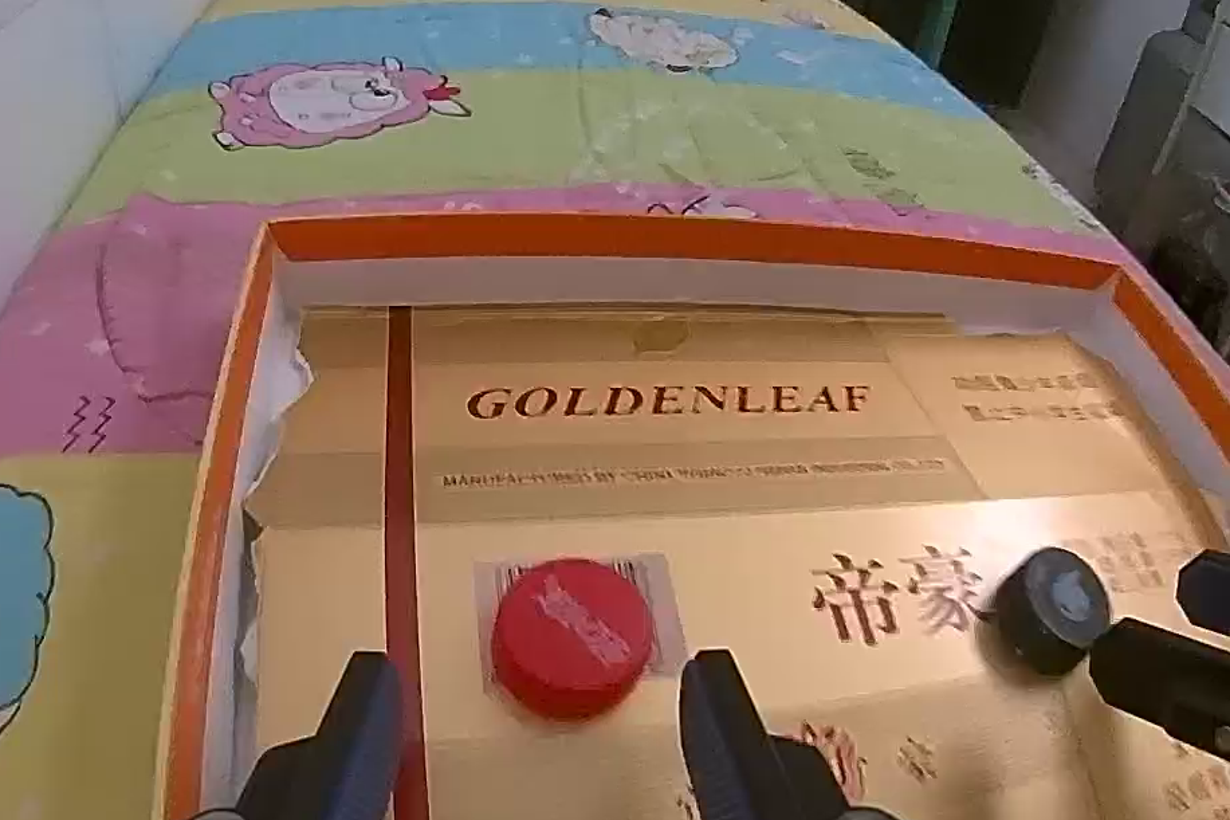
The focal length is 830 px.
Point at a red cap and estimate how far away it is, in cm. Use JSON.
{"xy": [574, 627], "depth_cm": 15.0}
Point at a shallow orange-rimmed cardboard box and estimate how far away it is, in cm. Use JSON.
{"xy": [404, 263], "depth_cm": 22.4}
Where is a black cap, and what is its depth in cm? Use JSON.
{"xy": [1052, 603], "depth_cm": 16.3}
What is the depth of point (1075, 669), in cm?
16.6
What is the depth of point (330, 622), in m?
0.16
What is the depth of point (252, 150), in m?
0.31
